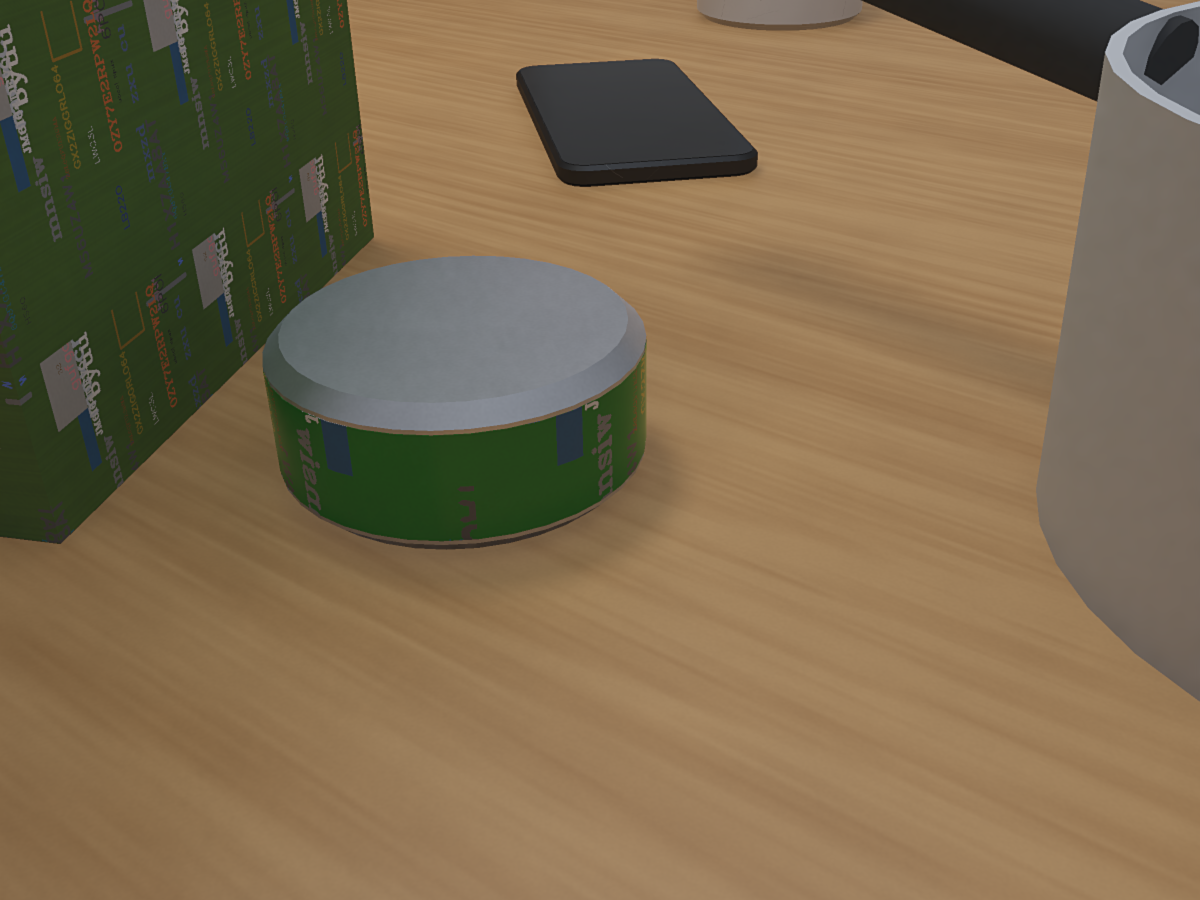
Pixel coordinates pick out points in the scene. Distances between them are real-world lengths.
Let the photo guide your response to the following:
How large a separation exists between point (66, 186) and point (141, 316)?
0.039 meters

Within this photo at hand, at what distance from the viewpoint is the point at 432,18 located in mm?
725

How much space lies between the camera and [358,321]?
0.275 meters

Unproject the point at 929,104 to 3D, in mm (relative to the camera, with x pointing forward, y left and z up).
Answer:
(549, -146, 153)

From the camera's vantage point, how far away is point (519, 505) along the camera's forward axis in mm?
253

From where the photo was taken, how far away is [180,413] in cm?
30.5

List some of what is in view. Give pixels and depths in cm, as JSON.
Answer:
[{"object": "can", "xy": [458, 400], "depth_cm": 24.3}]

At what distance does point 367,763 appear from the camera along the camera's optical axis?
0.678 ft

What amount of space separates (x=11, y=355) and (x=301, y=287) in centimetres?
13.0

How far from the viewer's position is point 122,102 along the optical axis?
26.9cm

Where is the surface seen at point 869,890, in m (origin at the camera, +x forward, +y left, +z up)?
(0.183, -0.040, -0.065)

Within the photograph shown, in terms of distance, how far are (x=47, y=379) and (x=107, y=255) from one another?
3.3cm

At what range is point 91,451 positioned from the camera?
0.270 m

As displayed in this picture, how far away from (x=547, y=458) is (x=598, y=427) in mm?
14

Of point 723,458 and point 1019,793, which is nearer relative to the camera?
point 1019,793

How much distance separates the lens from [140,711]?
0.219m

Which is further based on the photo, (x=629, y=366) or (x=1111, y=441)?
(x=629, y=366)

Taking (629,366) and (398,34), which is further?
(398,34)
